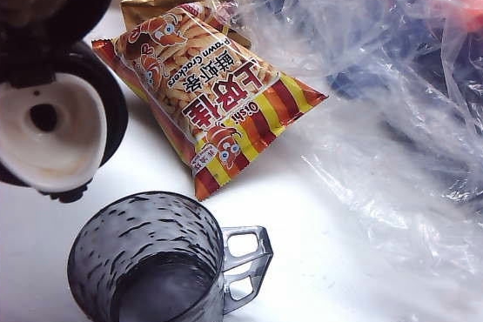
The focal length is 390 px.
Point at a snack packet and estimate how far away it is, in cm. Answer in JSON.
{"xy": [221, 103], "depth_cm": 32.9}
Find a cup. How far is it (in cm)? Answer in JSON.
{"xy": [151, 261], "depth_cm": 27.5}
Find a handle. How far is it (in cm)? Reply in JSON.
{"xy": [259, 258], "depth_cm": 22.4}
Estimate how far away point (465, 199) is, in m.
0.33
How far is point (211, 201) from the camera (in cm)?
33.7
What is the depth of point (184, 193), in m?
0.34
